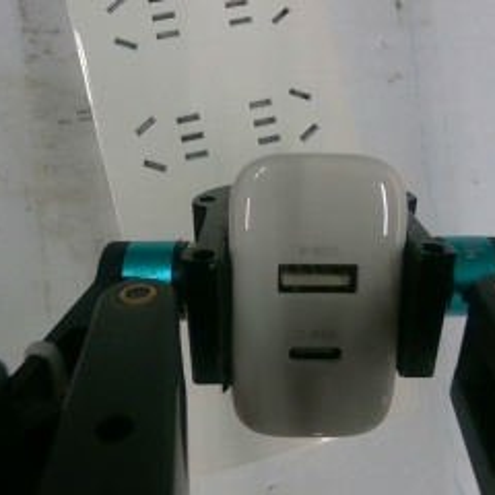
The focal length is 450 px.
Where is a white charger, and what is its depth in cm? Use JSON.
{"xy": [316, 232], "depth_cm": 9.0}
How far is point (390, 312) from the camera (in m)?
0.093
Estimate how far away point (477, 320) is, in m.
0.076
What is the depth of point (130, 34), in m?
0.147
